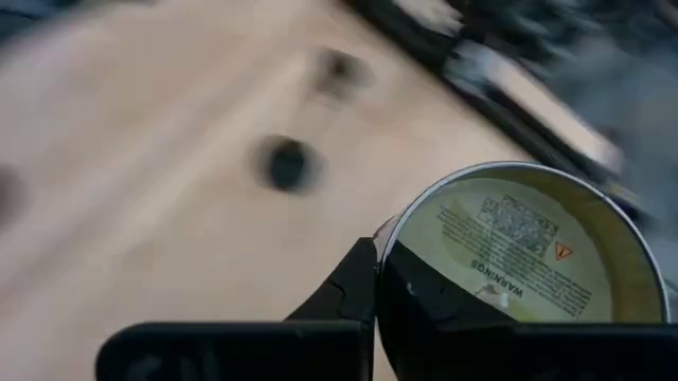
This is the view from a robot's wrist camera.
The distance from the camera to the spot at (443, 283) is 7.4 centimeters.
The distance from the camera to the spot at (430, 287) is 7.2 centimeters.
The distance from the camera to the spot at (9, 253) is 28.0 centimeters.
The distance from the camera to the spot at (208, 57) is 40.8 centimeters.
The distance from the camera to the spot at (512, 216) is 12.7 centimeters.
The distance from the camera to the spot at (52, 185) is 30.7 centimeters.
